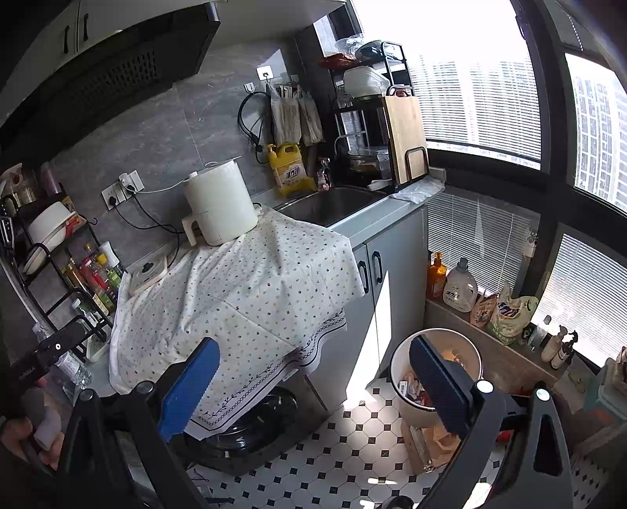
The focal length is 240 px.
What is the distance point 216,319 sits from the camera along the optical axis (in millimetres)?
494

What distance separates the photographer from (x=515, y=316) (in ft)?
2.180

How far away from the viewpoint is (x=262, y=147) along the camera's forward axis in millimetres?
929

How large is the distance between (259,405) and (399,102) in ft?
3.620

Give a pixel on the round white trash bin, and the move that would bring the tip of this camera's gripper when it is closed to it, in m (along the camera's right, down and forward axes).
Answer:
[412,407], offset (0.238, 0.301, 0.349)

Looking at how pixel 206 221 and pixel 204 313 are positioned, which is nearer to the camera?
pixel 204 313

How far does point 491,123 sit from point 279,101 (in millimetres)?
838

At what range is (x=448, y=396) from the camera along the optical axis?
71mm

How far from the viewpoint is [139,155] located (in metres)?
0.681

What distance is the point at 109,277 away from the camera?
66.9 cm

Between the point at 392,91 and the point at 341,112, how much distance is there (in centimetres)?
33.6

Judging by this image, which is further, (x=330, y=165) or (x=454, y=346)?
(x=330, y=165)

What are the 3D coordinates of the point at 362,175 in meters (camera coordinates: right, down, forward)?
(0.193, -0.364, 0.886)

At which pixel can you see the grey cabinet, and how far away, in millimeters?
[396, 273], 834 millimeters

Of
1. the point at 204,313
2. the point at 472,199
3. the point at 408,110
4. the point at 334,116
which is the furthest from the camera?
the point at 334,116

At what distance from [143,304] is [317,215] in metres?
0.776

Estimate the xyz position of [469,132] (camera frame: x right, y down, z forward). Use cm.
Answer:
(56.5, -49.3, 63.2)

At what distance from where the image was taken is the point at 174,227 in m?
0.882

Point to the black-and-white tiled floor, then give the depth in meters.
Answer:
[333, 462], 0.873 meters

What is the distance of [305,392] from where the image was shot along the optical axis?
83.3cm
